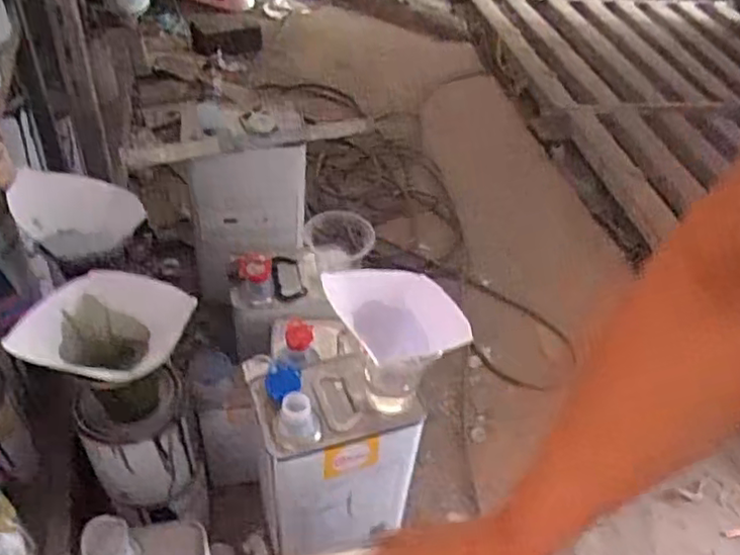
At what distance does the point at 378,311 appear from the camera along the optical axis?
63.3cm

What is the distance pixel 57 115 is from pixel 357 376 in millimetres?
647

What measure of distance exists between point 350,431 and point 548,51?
187.3cm

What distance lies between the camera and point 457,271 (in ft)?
4.056

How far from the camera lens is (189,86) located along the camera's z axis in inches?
64.84

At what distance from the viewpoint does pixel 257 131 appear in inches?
37.22

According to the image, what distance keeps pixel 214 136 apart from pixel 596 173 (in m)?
1.030

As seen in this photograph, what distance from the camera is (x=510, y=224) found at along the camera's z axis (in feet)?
5.684

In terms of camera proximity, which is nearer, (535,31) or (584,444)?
(584,444)

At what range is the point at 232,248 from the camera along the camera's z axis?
103.2cm

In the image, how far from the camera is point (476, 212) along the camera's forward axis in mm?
1669

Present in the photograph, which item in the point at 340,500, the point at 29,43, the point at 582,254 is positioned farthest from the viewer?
the point at 582,254

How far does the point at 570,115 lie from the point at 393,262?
2.747ft

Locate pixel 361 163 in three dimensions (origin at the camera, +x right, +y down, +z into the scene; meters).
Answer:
(-0.016, -0.249, 1.479)

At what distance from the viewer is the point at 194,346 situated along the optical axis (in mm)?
780

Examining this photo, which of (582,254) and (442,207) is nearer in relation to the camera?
(442,207)

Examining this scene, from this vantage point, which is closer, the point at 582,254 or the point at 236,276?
the point at 236,276

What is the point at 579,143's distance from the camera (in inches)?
63.11

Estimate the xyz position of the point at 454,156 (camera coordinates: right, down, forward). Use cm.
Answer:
(21.3, -30.0, 166.5)

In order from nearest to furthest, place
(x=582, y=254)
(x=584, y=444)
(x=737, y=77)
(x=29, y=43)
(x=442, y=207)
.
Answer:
(x=584, y=444)
(x=29, y=43)
(x=442, y=207)
(x=582, y=254)
(x=737, y=77)

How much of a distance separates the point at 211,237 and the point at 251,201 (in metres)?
0.095

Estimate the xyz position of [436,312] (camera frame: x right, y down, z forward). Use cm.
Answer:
(6.6, 3.5, 64.9)

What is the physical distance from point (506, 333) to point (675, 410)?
820mm
